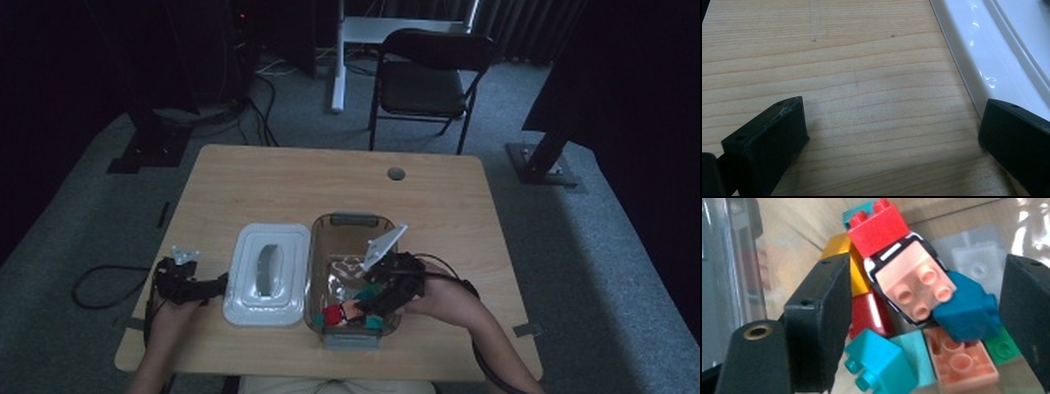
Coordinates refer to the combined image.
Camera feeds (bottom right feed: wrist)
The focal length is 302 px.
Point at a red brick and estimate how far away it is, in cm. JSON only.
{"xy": [878, 227], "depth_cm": 17.2}
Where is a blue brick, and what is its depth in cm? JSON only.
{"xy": [964, 308], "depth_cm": 16.5}
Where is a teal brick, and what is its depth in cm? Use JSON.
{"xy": [877, 364], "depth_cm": 15.5}
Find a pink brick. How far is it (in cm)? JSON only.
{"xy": [913, 283], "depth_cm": 16.3}
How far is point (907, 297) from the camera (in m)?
0.162
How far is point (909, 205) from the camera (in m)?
0.242
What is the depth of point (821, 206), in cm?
24.8
